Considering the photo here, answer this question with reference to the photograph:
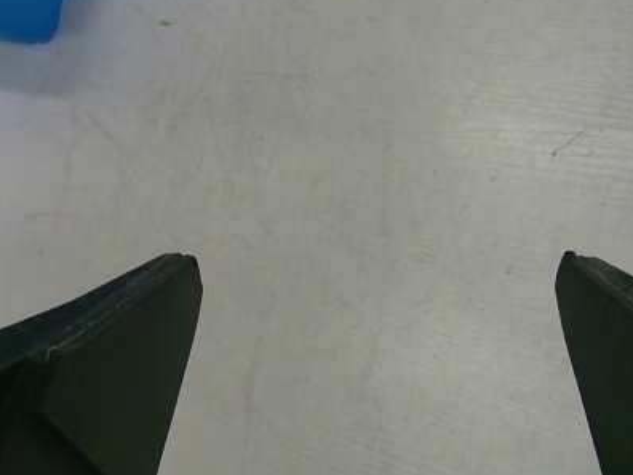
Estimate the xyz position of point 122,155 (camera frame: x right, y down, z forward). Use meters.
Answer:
(-0.155, -0.066, 0.519)

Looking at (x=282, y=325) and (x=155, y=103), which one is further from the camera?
(x=155, y=103)

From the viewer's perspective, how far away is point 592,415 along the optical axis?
0.414 feet

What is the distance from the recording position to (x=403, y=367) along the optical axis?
379 mm

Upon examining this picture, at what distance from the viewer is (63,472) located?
95 millimetres

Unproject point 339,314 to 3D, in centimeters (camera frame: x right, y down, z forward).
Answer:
(1.5, 4.8, 40.4)

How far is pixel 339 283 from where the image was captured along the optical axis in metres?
0.404

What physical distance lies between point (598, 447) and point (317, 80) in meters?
0.329

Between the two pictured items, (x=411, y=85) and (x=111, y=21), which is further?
(x=111, y=21)

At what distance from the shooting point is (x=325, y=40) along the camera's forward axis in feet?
1.340

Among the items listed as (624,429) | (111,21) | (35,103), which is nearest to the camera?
(624,429)

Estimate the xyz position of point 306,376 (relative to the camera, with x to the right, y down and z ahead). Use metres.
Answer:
(-0.006, 0.089, 0.419)

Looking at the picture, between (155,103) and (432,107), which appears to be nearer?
(432,107)

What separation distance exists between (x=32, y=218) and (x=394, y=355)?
0.371 metres

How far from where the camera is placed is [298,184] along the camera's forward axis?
42.2cm

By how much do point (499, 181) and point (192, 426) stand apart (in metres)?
0.284

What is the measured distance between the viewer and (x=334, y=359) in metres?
0.406

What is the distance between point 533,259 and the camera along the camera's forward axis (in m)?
0.334

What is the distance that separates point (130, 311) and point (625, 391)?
0.088 m

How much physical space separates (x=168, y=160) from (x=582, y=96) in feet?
1.006

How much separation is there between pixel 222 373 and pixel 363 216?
157 millimetres

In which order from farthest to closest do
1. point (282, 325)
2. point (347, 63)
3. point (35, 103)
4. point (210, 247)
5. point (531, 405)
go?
point (35, 103), point (210, 247), point (282, 325), point (347, 63), point (531, 405)

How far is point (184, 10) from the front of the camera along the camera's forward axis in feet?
1.576
